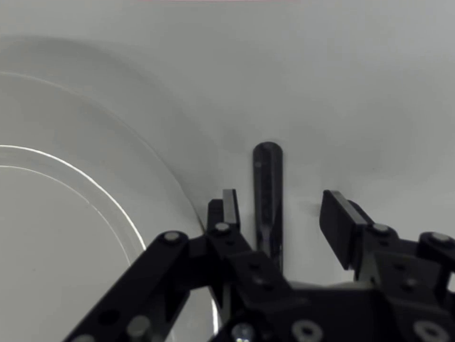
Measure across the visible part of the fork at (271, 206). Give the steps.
Physical size ≈ 1.5 cm
Edges: (254, 206), (283, 206)
Apparent size = 283 - 254 = 29 px
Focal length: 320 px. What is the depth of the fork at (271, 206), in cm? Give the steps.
Distance = focal length × physical size / apparent size = 320 × 1.5 / 29 = 16.6 cm
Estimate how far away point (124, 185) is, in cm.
17.6
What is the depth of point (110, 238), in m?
0.18
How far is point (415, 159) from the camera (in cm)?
16.6
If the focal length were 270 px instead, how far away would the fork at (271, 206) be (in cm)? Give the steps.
Distance = focal length × physical size / apparent size = 270 × 1.5 / 29 = 14.0 cm
